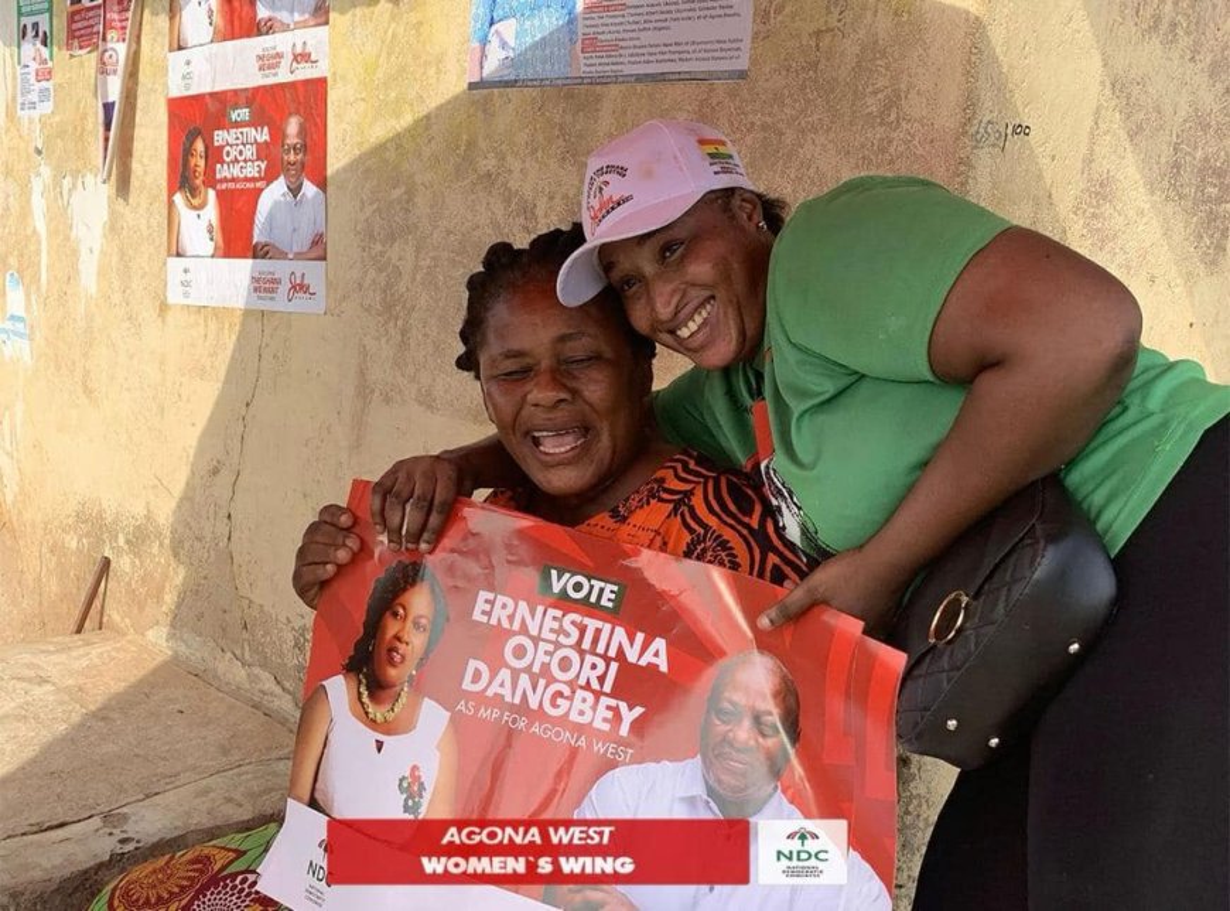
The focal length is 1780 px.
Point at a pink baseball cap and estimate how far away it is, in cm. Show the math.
Pixel: (645, 191)
Edge pixels: (556, 280), (714, 129)
Size in pixels = √((714 - 556)² + (280 - 129)²) = 219 px
Real size ≈ 21.0 cm
Distance from the camera = focal length · real size / size in pixels = 1780 · 21.0 / 219 = 170.7 cm
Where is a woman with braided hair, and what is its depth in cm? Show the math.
Pixel: (581, 433)
Edge pixels: (458, 361), (806, 565)
Size in pixels = √((806 - 458)² + (565 - 361)²) = 403 px
Real size ≈ 41.1 cm
Distance from the camera = focal length · real size / size in pixels = 1780 · 41.1 / 403 = 181.5 cm
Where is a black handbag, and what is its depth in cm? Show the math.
Pixel: (1001, 625)
Edge pixels: (925, 753), (1069, 498)
Size in pixels = √((1069 - 925)² + (753 - 498)²) = 293 px
Real size ≈ 23.7 cm
Distance from the camera = focal length · real size / size in pixels = 1780 · 23.7 / 293 = 144.0 cm
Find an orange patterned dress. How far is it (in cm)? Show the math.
Pixel: (699, 521)
Edge pixels: (495, 492), (812, 563)
Size in pixels = √((812 - 495)² + (563 - 492)²) = 325 px
Real size ≈ 31.8 cm
Distance from the camera = focal length · real size / size in pixels = 1780 · 31.8 / 325 = 174.2 cm
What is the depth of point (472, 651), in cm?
165.5
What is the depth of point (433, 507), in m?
1.717
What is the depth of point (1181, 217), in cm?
234.6
